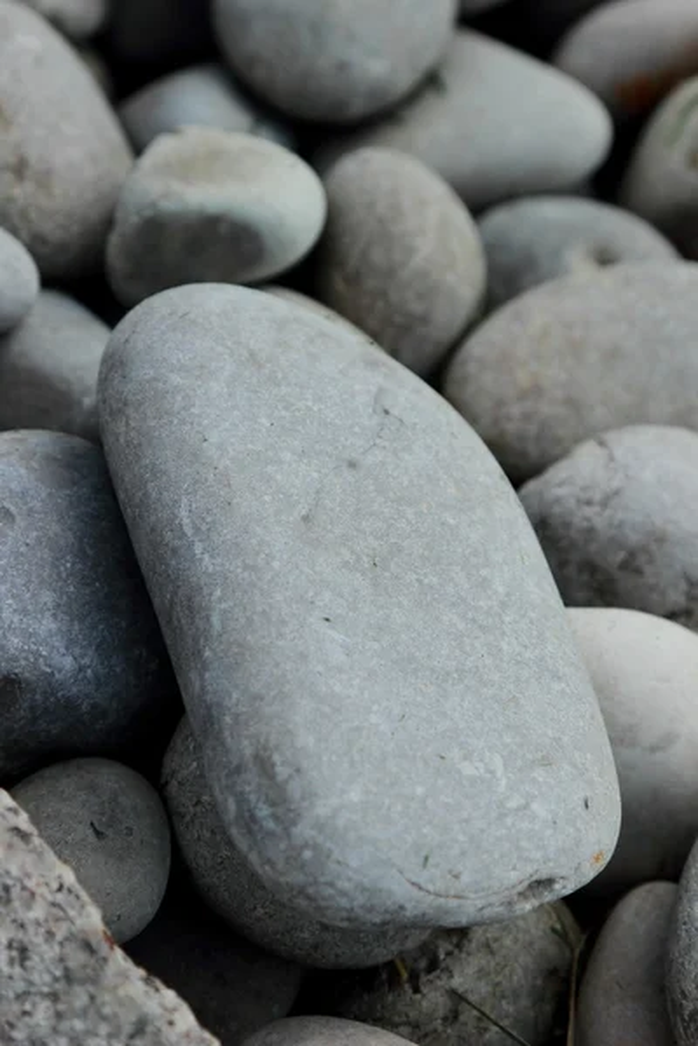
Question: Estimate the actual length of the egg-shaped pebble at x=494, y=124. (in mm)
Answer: approx. 81 millimetres

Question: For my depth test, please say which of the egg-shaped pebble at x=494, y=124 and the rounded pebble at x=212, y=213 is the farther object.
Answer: the egg-shaped pebble

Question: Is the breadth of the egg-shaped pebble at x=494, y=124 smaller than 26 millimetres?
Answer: no

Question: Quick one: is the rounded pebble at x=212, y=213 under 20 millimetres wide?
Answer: no

